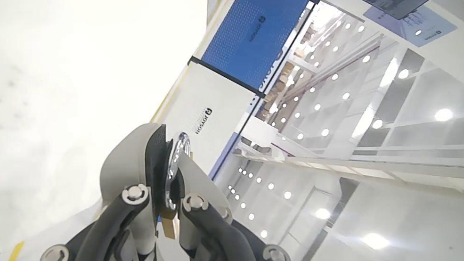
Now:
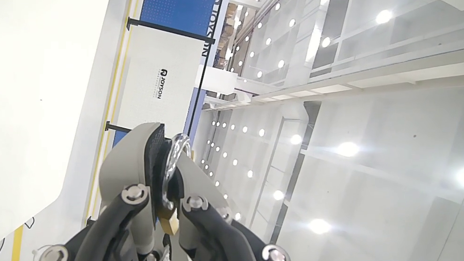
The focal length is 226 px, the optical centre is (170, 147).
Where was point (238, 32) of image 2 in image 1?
[288, 90]
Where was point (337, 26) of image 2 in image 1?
[392, 111]
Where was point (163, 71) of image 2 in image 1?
[208, 110]
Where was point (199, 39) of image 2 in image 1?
[251, 91]
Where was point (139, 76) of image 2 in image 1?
[185, 107]
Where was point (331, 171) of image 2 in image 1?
[353, 258]
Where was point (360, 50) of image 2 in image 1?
[411, 142]
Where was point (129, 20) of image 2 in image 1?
[191, 58]
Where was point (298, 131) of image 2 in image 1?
[327, 206]
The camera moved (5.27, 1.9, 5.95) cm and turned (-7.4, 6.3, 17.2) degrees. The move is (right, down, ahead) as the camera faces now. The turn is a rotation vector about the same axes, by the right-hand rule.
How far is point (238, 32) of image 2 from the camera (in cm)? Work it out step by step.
In image 1: (288, 90)
Lens distortion: small
Without the rotation = (288, 90) rotated by (7.4, -6.3, -17.2) degrees = (237, 32)
Parallax in x = 237 − 238 = -1 px, too small to triangulate
Depth ≈ 1005.7 cm
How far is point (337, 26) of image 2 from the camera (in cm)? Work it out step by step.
In image 1: (392, 111)
Lens distortion: too large to triangulate
Depth ≈ 581.6 cm
